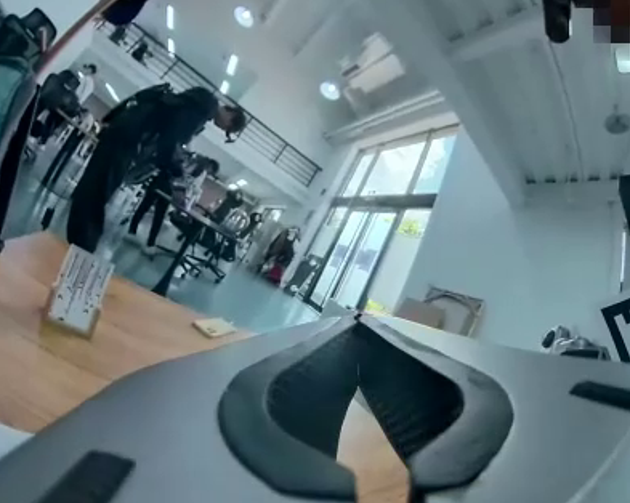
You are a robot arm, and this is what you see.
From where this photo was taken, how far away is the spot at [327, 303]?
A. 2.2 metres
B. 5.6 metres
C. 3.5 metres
C. 3.5 metres
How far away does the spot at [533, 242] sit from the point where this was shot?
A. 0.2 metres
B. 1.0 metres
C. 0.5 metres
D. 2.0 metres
D. 2.0 metres
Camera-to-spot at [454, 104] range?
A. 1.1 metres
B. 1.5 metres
B. 1.5 metres
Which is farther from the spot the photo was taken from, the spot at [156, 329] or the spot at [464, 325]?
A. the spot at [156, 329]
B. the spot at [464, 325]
B. the spot at [464, 325]
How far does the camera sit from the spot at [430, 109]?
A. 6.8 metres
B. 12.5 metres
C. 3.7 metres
C. 3.7 metres
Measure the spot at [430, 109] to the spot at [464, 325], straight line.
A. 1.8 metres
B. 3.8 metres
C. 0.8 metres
B. 3.8 metres
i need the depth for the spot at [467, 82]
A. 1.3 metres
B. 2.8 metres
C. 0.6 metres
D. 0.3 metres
A. 1.3 metres
